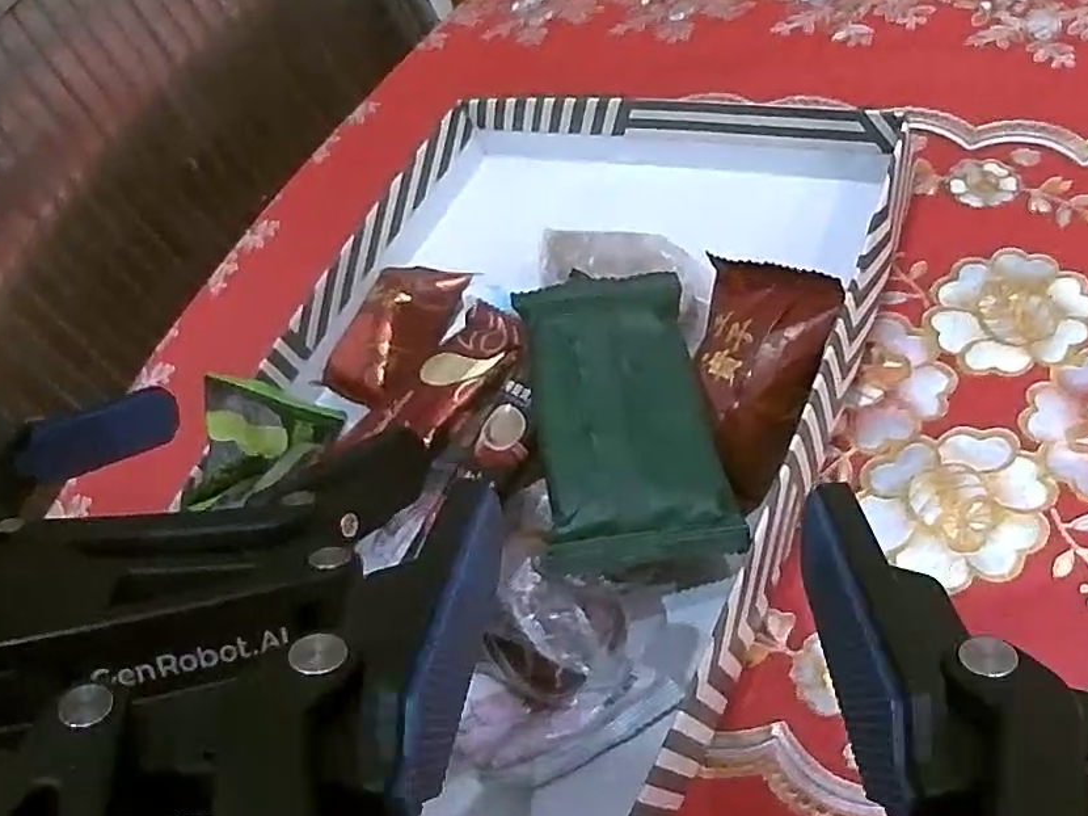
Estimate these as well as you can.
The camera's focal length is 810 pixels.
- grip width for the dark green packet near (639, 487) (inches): 1.9
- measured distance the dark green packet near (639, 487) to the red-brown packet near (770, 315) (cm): 6.7
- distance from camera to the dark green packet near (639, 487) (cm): 20.7
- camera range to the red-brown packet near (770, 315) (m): 0.238
